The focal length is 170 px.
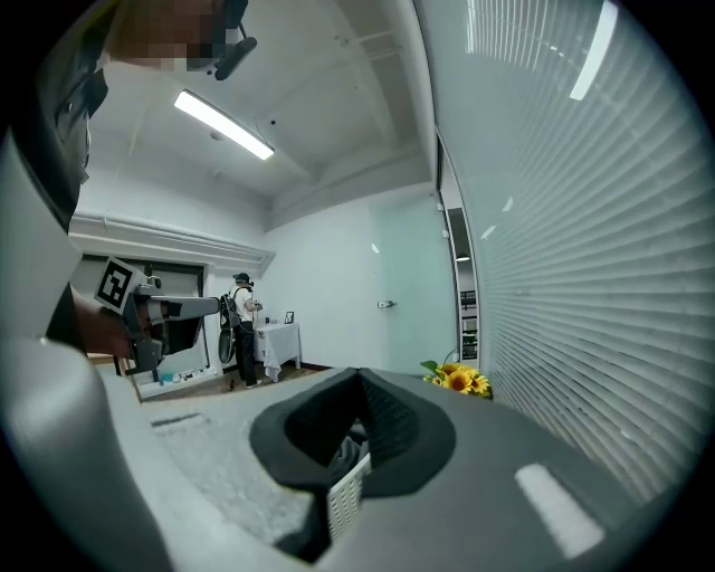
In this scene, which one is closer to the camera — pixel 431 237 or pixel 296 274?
pixel 431 237

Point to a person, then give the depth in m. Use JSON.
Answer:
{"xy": [244, 325], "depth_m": 2.070}

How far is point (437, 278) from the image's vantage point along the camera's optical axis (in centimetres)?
186.5

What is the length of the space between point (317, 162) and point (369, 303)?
2663mm

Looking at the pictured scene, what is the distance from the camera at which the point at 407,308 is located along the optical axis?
6.578 ft

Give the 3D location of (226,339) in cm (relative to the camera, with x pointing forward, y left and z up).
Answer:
(190.3, 179.1, -72.7)

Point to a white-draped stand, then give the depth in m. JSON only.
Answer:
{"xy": [278, 346], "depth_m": 2.279}

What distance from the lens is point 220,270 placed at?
8.141 ft

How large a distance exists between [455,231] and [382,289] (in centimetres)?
115.2

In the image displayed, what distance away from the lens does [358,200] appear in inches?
92.29

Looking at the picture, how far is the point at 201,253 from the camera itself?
2.14 m

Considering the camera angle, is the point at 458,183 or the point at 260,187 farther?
the point at 260,187

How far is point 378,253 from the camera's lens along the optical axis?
2183 mm

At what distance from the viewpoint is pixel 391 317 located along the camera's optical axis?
81.90 inches

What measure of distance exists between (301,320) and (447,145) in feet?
9.43

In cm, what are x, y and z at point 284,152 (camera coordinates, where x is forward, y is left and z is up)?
(204.6, 111.2, 202.4)

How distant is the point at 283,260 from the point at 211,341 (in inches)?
74.29

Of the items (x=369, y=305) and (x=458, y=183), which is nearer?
(x=458, y=183)

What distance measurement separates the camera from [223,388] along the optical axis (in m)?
1.82
